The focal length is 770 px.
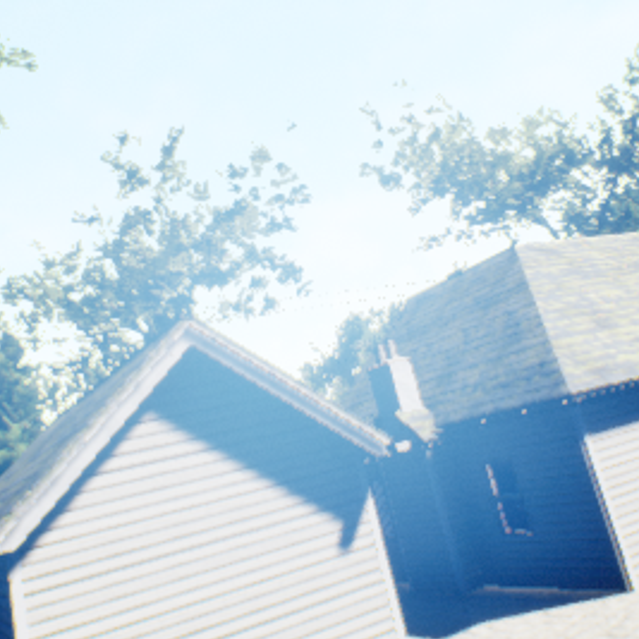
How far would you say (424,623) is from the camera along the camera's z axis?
1566cm

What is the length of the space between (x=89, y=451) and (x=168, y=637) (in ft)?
8.57

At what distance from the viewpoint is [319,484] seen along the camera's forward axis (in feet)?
39.2

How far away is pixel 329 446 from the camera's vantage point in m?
12.2

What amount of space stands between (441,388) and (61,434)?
958cm

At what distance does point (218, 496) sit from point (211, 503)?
14cm

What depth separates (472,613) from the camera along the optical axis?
15479 mm

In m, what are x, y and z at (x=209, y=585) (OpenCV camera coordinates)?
(-1.50, 3.49, 10.82)

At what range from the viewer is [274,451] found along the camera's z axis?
1173 centimetres

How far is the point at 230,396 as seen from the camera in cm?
1162

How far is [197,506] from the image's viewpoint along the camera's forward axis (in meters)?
11.0

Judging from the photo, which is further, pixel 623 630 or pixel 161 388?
pixel 623 630

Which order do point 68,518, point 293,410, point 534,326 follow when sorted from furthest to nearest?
point 534,326, point 293,410, point 68,518

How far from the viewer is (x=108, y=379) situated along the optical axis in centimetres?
1418

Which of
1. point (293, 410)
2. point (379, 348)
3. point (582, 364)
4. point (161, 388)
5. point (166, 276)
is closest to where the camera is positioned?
point (161, 388)

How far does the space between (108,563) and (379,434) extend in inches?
166

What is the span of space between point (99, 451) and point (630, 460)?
9.99 metres

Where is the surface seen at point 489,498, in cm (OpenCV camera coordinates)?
(362, 375, 1722)

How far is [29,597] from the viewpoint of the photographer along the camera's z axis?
9758 mm

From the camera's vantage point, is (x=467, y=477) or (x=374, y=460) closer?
(x=467, y=477)

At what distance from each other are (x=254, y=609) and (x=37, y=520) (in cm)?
329

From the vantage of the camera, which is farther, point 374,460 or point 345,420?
point 374,460

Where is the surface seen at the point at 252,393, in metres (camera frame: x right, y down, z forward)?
(-1.03, 1.07, 11.80)
